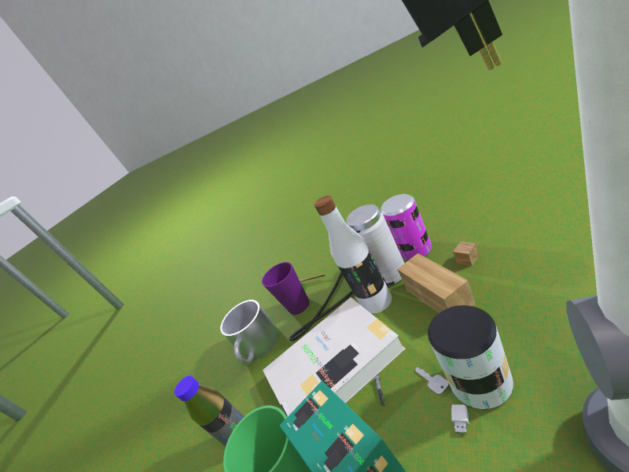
Input: From where this photo was taken, how far away is the jar at (377, 241)? Tell me briefly.
Output: The scene depth at the jar at (377, 241) is 23.6 inches.
Input: From where this photo was taken, how far away is the block at (435, 284)? Tell me briefly.
Output: The scene depth at the block at (435, 284) is 21.0 inches.
Input: From where this photo was taken, how far away is the bottle at (354, 259)? Tell me briefly.
Output: The scene depth at the bottle at (354, 259) is 21.9 inches.
Input: From where this photo was taken, how far away is pixel (299, 108)? Tell me briefly.
Output: The scene depth at pixel (299, 108) is 105.8 inches.
Input: From where this photo was taken, how far away is pixel (482, 363)? Tell me briefly.
Output: The scene depth at pixel (482, 363) is 14.4 inches.
Input: From where this photo was taken, how far away is pixel (483, 389)? Tell me briefly.
Output: The scene depth at pixel (483, 389) is 15.3 inches.
Input: Please compute the straight-line distance between the jar at (377, 241) and pixel (299, 108). Answer in a sentence.
Output: As the crow flies, the jar at (377, 241) to pixel (299, 108) is 91.6 inches.
Input: camera to pixel (504, 75) distance pls
Tell me briefly.
Output: Pixel (504, 75) has a depth from the camera of 48.9 inches.
